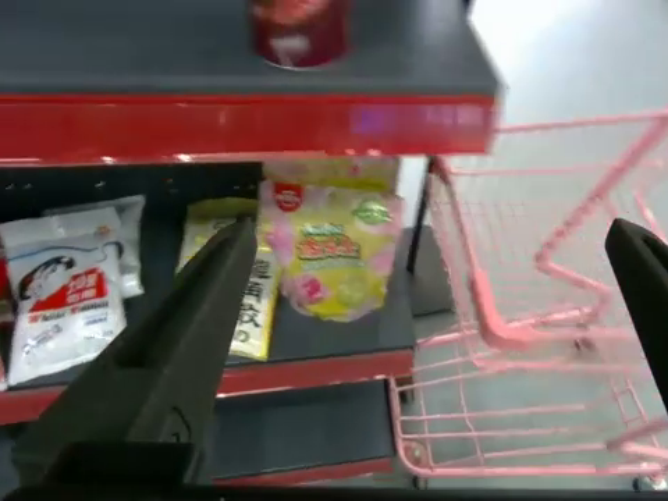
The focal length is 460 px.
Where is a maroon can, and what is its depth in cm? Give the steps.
Position in the image: (301, 27)
Endpoints: (253, 34), (347, 34)
Size in pixels = 347 − 253 = 94 px
Actual size ≈ 5.7 cm
Distance from the camera = focal length × actual size ÷ size in pixels = 460 × 5.7 ÷ 94 = 27.9 cm
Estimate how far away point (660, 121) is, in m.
0.677
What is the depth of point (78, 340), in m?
0.568
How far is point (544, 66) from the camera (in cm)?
227.1
